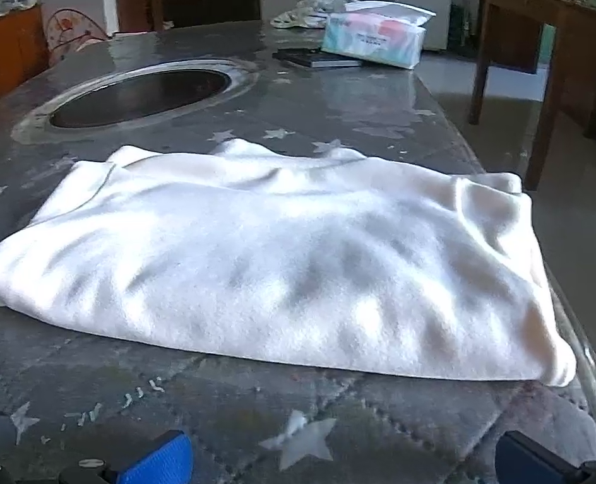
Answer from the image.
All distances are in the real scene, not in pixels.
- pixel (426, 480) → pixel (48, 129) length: 0.516 m
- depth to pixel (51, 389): 0.173 m
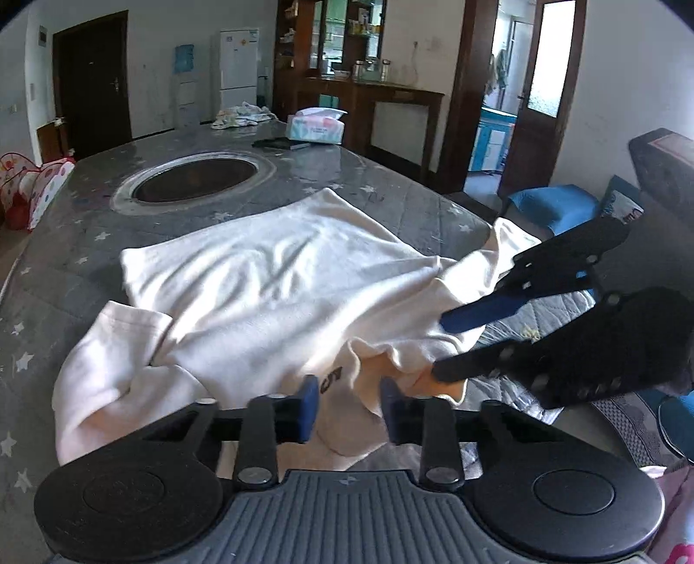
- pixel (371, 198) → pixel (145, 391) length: 0.391 m
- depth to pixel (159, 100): 2.956 m
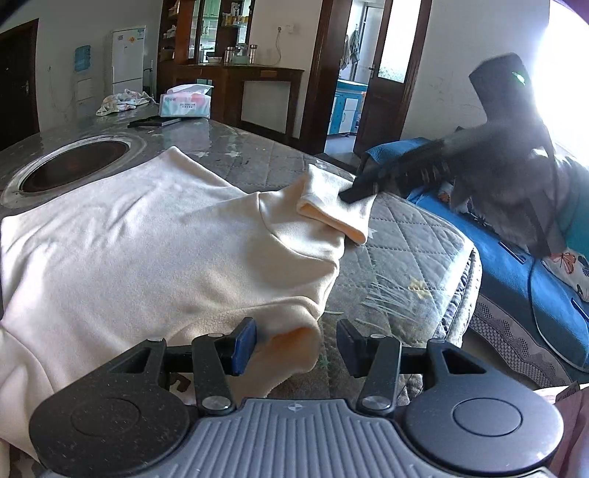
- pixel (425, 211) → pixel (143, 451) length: 0.383 m
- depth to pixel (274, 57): 1.929 m
